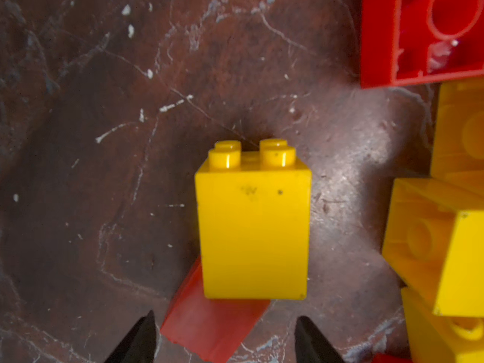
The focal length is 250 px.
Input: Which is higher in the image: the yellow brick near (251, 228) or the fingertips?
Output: The yellow brick near (251, 228).
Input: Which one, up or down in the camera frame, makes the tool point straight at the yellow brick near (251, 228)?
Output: Up.
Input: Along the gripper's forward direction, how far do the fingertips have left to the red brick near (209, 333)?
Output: 0.7 cm.
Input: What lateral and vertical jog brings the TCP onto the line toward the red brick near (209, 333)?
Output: 0.6 cm to the left; 1.0 cm down.
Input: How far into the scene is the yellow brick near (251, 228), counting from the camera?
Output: 7.4 cm.
